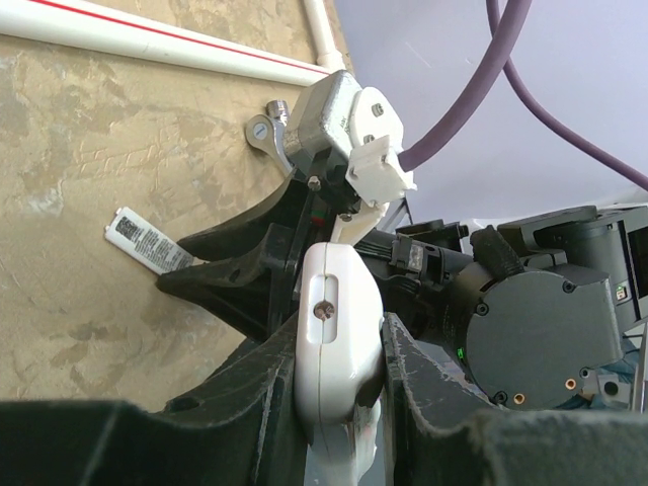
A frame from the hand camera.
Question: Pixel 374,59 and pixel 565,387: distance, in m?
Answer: 0.673 m.

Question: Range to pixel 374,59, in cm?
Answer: 72.6 cm.

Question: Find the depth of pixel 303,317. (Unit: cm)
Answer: 10.4 cm.

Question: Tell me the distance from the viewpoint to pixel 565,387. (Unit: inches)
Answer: 6.3 in.

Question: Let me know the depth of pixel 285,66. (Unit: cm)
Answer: 43.6 cm.

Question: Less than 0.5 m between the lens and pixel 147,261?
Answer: Yes.

